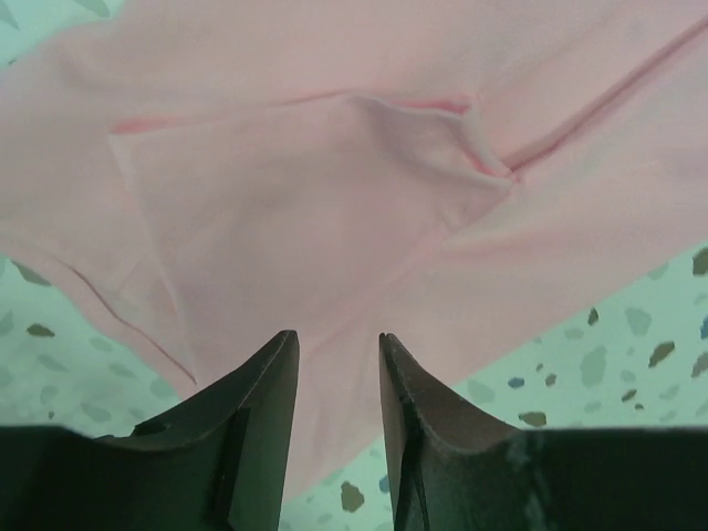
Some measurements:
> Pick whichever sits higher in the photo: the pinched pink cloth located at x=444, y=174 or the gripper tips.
the pinched pink cloth located at x=444, y=174
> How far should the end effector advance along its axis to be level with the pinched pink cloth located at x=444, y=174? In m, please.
0.086 m
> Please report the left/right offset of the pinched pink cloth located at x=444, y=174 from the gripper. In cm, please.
right: 4.8 cm
